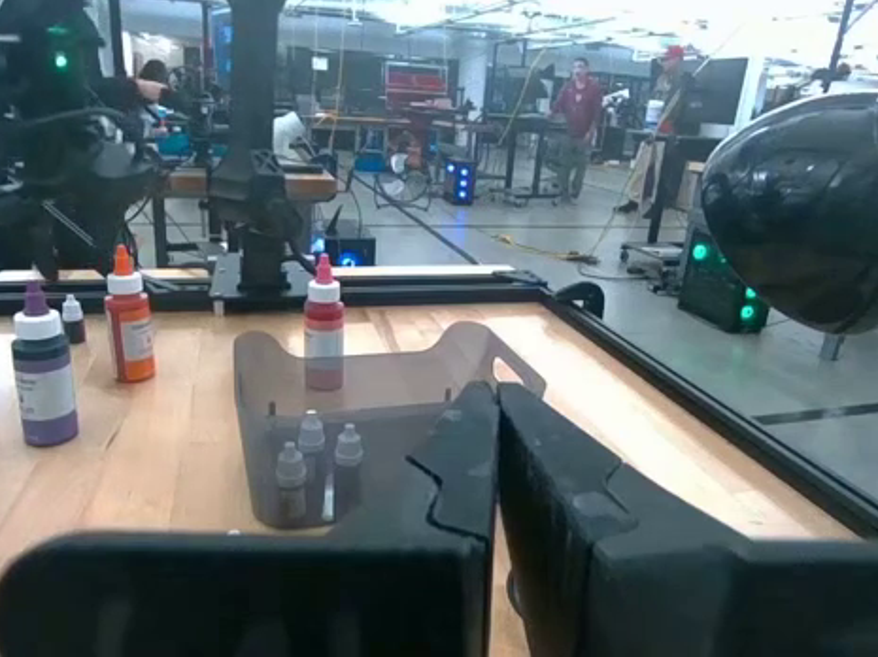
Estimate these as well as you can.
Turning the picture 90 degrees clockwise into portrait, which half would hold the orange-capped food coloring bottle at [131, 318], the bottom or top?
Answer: Top
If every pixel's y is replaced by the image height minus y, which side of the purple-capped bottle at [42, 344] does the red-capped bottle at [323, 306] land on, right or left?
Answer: Right
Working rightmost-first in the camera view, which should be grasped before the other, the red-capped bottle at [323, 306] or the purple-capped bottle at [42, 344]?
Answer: The red-capped bottle
